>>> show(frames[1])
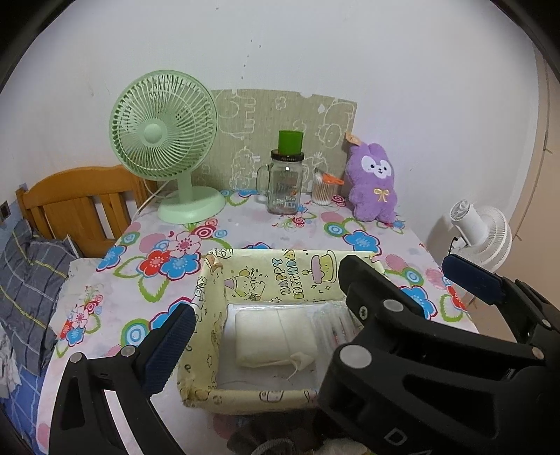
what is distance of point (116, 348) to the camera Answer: approx. 19.9 cm
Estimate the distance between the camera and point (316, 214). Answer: approx. 51.1 cm
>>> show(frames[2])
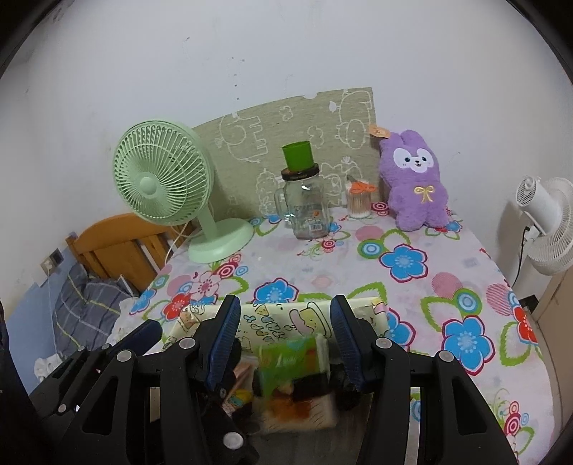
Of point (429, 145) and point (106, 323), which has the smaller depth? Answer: point (429, 145)
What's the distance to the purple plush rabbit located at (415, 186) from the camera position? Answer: approx. 35.6 cm
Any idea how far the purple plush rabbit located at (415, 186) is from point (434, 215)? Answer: approx. 6.9 cm
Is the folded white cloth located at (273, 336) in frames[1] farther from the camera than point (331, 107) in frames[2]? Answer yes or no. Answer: no
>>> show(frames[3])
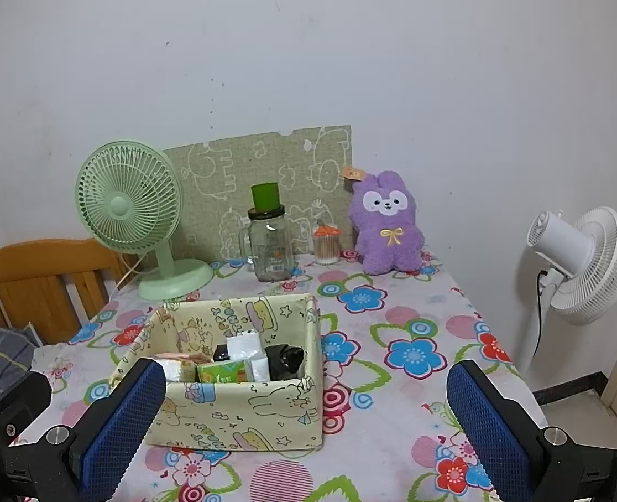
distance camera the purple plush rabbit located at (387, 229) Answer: approx. 64.0 cm
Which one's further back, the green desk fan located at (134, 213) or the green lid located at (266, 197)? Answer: the green lid
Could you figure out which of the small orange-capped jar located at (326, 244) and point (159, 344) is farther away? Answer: the small orange-capped jar located at (326, 244)
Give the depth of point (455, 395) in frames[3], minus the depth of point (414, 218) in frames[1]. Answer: -58.9 cm
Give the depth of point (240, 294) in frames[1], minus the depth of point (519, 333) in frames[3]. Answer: -61.4 cm
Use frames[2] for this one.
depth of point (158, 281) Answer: approx. 44.4 cm
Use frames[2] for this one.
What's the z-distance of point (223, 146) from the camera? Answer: approx. 49.9 cm
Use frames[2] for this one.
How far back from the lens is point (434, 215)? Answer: approx. 35.3 cm
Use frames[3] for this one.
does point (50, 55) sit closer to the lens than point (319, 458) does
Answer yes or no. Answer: no
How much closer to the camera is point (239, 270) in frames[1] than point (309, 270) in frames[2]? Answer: 13.4 cm
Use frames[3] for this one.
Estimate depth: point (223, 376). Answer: approx. 30.9 cm
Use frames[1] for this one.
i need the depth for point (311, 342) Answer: approx. 21.5 cm
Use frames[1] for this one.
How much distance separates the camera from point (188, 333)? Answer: approx. 9.8 cm
